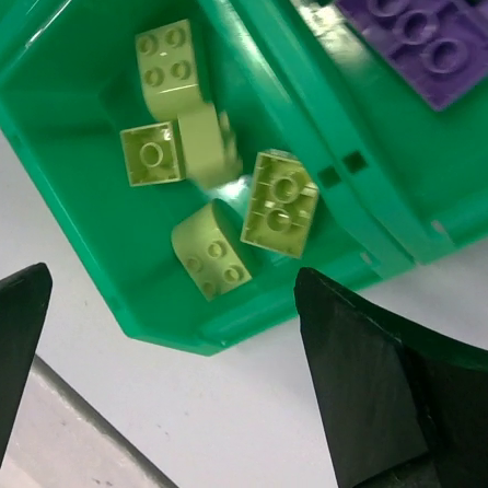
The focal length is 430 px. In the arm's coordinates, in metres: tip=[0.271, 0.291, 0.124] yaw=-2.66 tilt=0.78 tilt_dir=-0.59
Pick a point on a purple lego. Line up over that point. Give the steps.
Purple lego: at (423, 28)
Spot straight below the gripper: (246, 228)
Gap right in the image ≈ 0.073 m
Gap up in the image ≈ 0.089 m
Image right, in the arm's axes = (cos(yaw), sin(yaw)) = (cos(-2.66), sin(-2.66)) = (-0.886, -0.463)
Image up, in the arm's axes = (-sin(yaw), cos(yaw)) = (0.463, -0.886)
Move = gap right × image right + gap up × image up = 0.073 × (-0.886, -0.463) + 0.089 × (0.463, -0.886) = (-0.023, -0.113) m
Goal = tip + move = (0.271, 0.291) + (-0.023, -0.113) = (0.248, 0.178) m
Distance to move = √((-0.023)² + (-0.113)²) = 0.115 m
Already lined up (within 0.02 m)? 0.115 ≥ 0.02, so no
